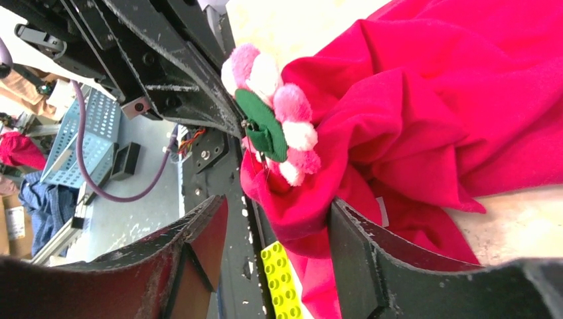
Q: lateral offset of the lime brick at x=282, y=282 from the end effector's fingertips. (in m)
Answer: Right by 0.005 m.
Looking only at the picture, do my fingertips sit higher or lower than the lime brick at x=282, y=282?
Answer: Higher.
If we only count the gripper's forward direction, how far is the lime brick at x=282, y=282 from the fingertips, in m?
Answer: Around 0.010 m.
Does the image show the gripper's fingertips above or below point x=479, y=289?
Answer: Above.
